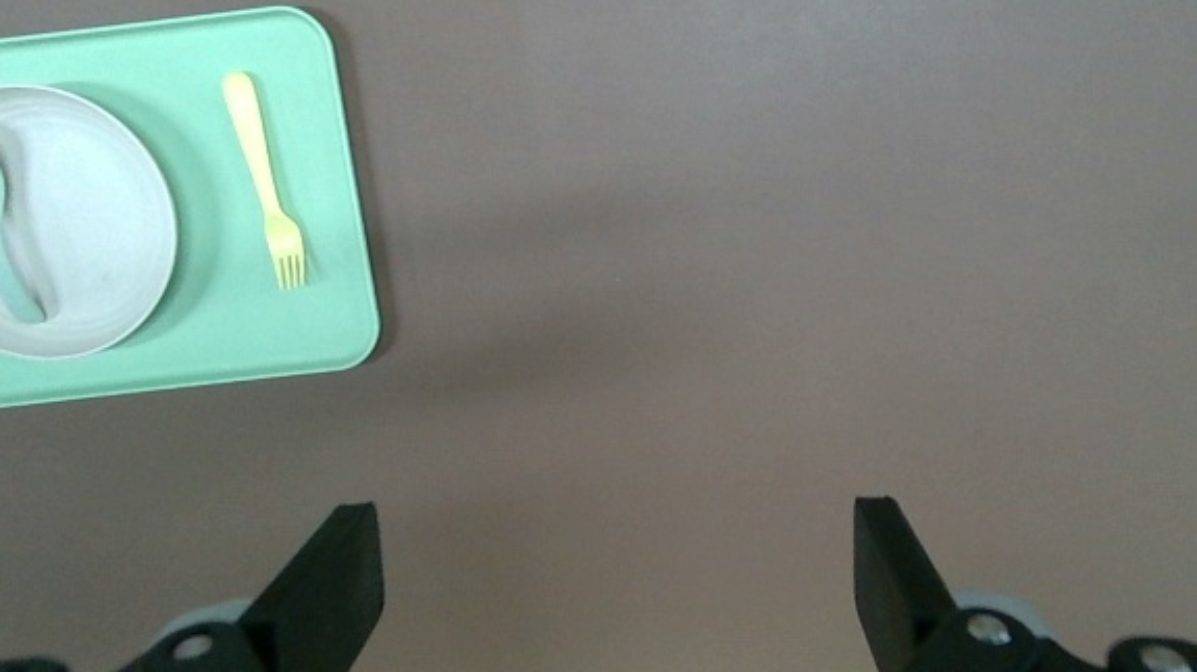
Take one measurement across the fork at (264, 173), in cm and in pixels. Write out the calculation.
True size ≈ 15.9 cm
Edges: (235, 71), (297, 285)
Size in the image = √((297 - 235)² + (285 - 71)²) = 223 px
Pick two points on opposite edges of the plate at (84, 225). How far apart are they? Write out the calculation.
True size ≈ 18.4 cm
Edges: (89, 102), (89, 352)
Size in the image = 352 - 102 = 250 px
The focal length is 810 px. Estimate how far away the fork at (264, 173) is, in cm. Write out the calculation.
Distance from the camera = focal length × true size / size in the image = 810 × 15.9 / 223 = 57.8 cm
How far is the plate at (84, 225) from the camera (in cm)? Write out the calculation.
Distance from the camera = focal length × true size / size in the image = 810 × 18.4 / 250 = 59.6 cm
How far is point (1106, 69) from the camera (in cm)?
57.2
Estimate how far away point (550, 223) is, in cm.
59.0
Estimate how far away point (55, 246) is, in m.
0.586
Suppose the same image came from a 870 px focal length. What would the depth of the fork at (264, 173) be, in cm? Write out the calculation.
Distance from the camera = focal length × true size / size in the image = 870 × 15.9 / 223 = 62.0 cm
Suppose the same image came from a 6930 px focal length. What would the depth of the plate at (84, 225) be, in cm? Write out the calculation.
Distance from the camera = focal length × true size / size in the image = 6930 × 18.4 / 250 = 510.0 cm
